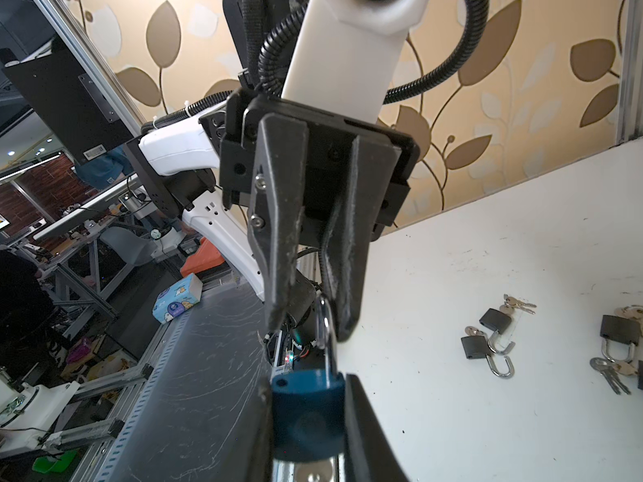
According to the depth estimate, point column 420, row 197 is 29.6 in from the camera.
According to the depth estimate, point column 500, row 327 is 16.6 in from the camera.
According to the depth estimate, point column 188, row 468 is 18.4 in from the camera.
